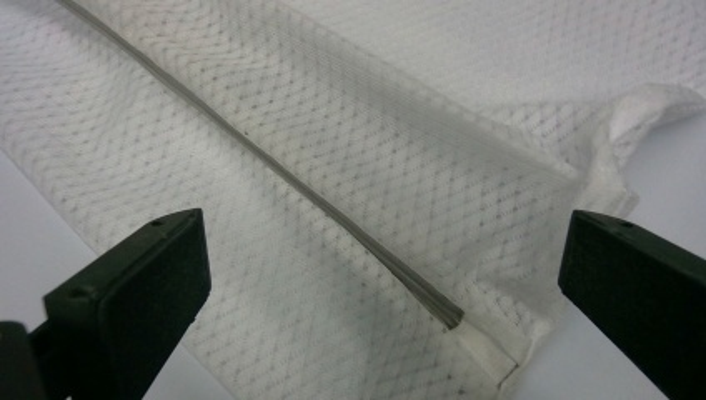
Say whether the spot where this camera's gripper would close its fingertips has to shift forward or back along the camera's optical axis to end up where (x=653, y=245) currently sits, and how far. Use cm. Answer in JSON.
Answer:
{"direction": "back", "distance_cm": 4.2}

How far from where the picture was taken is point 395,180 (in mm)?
158

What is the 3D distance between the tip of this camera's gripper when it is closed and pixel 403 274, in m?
0.046

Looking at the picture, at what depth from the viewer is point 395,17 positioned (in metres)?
0.187

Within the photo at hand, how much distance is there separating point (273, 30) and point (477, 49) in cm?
10.3

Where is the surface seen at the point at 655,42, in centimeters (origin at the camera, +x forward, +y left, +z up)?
(18.1, -15.3, 7.9)

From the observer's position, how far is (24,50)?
184mm

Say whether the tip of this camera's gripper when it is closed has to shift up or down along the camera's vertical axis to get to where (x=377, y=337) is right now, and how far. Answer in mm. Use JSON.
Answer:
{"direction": "down", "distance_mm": 49}

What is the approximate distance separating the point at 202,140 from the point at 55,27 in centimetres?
10.7

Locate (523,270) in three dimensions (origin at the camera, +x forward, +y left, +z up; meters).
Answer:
(0.143, -0.068, -0.028)

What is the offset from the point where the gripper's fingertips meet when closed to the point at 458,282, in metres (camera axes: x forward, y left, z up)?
(0.035, -0.034, -0.027)

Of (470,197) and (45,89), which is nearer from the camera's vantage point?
(470,197)

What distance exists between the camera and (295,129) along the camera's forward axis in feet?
0.558

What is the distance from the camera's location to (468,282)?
14.6cm

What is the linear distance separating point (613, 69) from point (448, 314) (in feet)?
0.481

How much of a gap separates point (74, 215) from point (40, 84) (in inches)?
2.92

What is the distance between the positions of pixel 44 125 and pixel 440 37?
19.9 cm

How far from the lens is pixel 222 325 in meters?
0.146

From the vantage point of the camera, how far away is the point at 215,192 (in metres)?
0.164

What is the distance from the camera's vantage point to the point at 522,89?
17.5cm

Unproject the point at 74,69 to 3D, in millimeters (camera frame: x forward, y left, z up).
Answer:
(184, 142, 67)

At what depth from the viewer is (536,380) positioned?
0.141 metres

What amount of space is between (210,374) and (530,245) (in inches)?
5.34

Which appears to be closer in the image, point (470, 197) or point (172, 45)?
point (470, 197)
